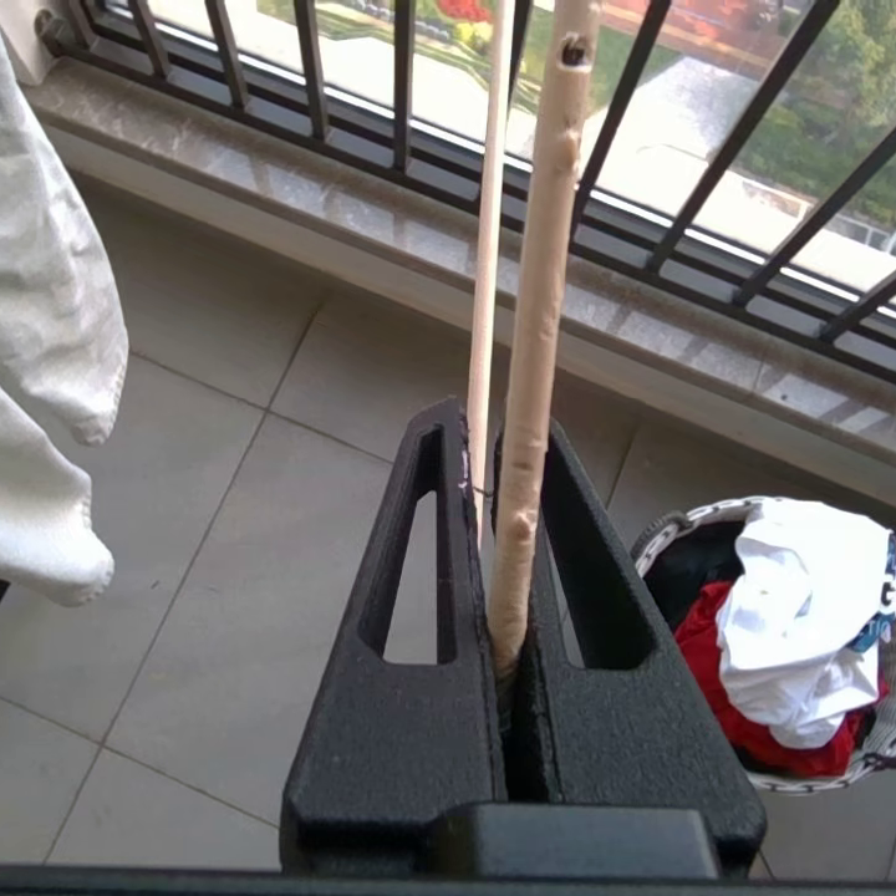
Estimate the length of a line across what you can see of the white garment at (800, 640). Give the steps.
Real size ≈ 29.4 cm
Endpoints: (779, 742), (830, 506)
Apparent size = √((830 − 779)² + (742 − 506)²) = 241 px
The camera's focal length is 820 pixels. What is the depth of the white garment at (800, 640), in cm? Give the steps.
Distance = focal length × real size / apparent size = 820 × 29.4 / 241 = 100.0 cm
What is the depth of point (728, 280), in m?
1.129
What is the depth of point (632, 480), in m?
1.367
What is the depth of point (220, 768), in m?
1.275
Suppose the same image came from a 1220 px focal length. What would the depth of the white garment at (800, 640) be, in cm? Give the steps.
Distance = focal length × real size / apparent size = 1220 × 29.4 / 241 = 148.8 cm
